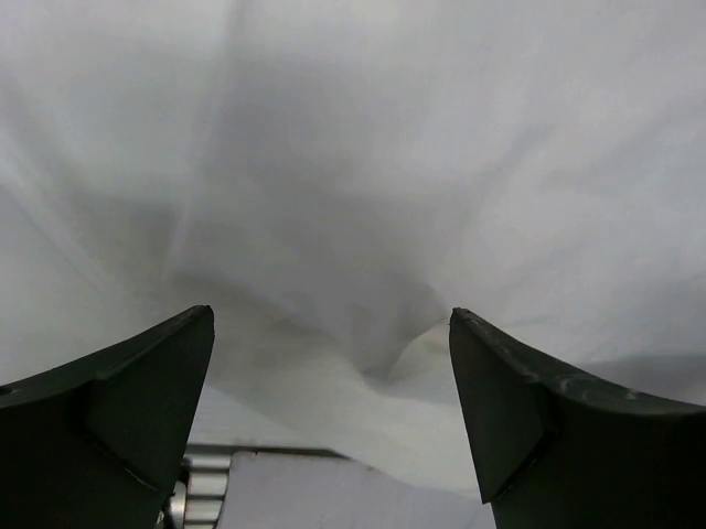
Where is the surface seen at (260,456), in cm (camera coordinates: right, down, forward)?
(-5.2, 11.8, 26.9)

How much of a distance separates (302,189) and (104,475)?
0.131m

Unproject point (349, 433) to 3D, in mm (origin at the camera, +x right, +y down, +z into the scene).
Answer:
(3, 104, 273)

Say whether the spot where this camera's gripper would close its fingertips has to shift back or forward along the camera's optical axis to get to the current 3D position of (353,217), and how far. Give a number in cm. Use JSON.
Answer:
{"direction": "forward", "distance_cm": 4.8}

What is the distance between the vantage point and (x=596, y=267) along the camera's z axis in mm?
229

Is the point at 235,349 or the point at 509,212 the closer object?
the point at 509,212

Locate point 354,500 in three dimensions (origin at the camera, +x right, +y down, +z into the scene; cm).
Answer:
(0.7, 16.5, 30.5)

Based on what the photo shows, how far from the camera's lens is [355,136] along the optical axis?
7.03 inches

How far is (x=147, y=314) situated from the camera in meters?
0.211

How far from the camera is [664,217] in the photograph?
219 mm

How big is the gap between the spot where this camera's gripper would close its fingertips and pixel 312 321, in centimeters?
7.7

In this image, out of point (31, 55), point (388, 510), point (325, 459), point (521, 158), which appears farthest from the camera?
point (388, 510)

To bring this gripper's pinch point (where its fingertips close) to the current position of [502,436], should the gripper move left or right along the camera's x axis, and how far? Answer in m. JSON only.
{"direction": "right", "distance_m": 0.041}

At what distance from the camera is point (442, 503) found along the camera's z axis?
320mm

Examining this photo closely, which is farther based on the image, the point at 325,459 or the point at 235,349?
the point at 325,459

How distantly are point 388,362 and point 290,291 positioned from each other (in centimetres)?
7.4

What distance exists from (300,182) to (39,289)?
0.429ft

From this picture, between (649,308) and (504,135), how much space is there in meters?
0.150

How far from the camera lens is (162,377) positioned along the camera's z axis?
0.360ft

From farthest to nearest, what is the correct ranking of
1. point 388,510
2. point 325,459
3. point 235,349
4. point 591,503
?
point 388,510
point 325,459
point 235,349
point 591,503

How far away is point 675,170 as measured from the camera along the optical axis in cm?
20.6

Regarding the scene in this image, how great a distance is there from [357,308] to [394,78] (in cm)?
11.1

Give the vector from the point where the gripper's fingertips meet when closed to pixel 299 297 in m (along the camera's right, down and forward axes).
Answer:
(-0.017, -0.003, 0.067)

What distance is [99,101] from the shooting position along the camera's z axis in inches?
6.32

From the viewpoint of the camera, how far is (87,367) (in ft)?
0.298

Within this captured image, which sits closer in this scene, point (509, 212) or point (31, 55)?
point (31, 55)

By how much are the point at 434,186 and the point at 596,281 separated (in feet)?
0.373
